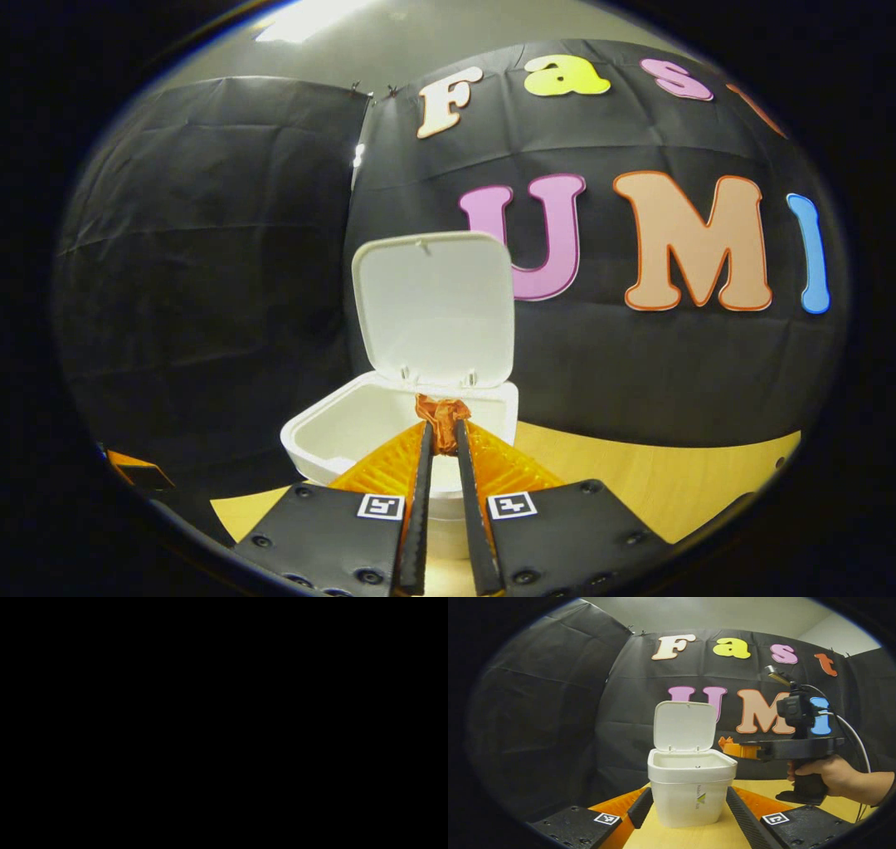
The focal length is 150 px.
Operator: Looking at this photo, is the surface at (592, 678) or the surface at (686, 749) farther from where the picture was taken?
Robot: The surface at (592, 678).
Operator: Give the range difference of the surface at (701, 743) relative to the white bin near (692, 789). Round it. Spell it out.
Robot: Eighteen centimetres.
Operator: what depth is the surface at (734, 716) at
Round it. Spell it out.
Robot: Seventy-two centimetres.
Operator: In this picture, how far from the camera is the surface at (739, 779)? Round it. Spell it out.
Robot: Seventy-three centimetres.
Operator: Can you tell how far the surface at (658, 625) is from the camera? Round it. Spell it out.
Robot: One hundred eleven centimetres.
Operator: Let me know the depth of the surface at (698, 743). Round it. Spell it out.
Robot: Forty-seven centimetres.
